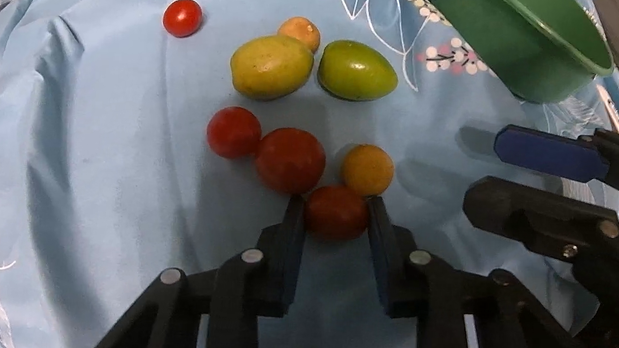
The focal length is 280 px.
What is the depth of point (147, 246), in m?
0.099
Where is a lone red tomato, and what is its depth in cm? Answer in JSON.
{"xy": [182, 17], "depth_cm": 14.8}
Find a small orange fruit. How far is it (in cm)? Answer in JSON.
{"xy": [299, 32], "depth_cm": 15.3}
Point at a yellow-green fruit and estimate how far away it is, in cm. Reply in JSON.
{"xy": [271, 66], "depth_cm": 13.0}
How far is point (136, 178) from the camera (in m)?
0.113
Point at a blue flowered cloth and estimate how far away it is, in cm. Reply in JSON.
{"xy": [115, 156], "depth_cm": 11.5}
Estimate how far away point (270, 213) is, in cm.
12.1
